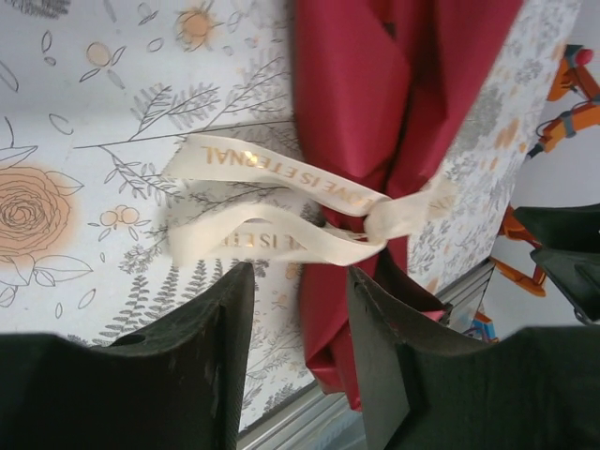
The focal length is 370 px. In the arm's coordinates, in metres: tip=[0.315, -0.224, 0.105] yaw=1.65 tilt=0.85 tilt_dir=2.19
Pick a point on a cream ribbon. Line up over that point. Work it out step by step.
Cream ribbon: pixel (223, 233)
Going straight down, the gripper lands at: (183, 204)
Offset right in the image: about 0.018 m
Offset up in the image: about -0.023 m
Image right, in the arm's axes = (cos(yaw), sin(yaw)) = (cos(1.65), sin(1.65)) = (-0.079, 0.997)
Image up, in the arm's axes = (-sin(yaw), cos(yaw)) = (-0.997, -0.079)
Move = offset right * image right + offset up * image up = 0.018 * (-0.079, 0.997) + (-0.023) * (-0.997, -0.079) = (0.022, 0.020) m
Target = tip + move = (0.315, -0.224) + (0.022, 0.020) = (0.337, -0.204) m
Length of the move = sqrt(0.022^2 + 0.020^2) = 0.030 m
Lined up before moving (within 0.02 m)? 0.030 >= 0.02, so no
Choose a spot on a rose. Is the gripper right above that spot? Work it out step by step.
Rose: pixel (34, 208)
Going straight down, the gripper lands at: (183, 204)
Offset right in the image: about -0.069 m
Offset up in the image: about 0.019 m
Image right, in the arm's axes = (cos(yaw), sin(yaw)) = (cos(1.65), sin(1.65)) = (-0.079, 0.997)
Image up, in the arm's axes = (-sin(yaw), cos(yaw)) = (-0.997, -0.079)
Move = offset right * image right + offset up * image up = -0.069 * (-0.079, 0.997) + 0.019 * (-0.997, -0.079) = (-0.013, -0.070) m
Target = tip + move = (0.315, -0.224) + (-0.013, -0.070) = (0.302, -0.294) m
Length of the move = sqrt((-0.013)^2 + (-0.070)^2) = 0.071 m
Lined up (within 0.02 m)? 0.071 >= 0.02, so no
